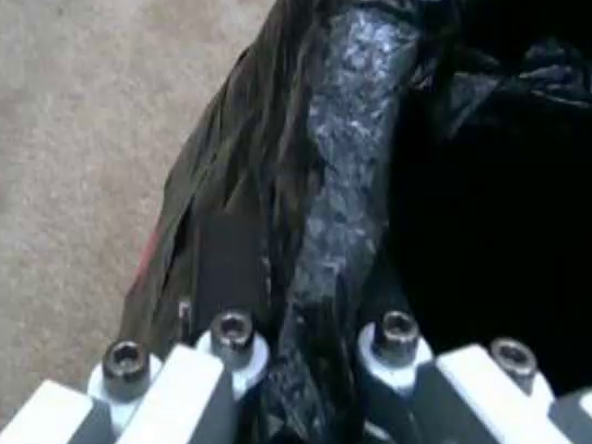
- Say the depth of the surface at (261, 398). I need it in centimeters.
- Roughly 9.1 cm.
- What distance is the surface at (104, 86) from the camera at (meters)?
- The depth is 0.511 m.
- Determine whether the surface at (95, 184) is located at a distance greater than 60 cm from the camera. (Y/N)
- N
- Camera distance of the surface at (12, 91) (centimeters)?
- 45.9 cm, roughly.
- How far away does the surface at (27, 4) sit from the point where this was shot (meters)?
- Depth: 0.514 m.
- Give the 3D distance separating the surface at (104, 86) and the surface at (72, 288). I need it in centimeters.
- About 17.7 cm, straight-line.
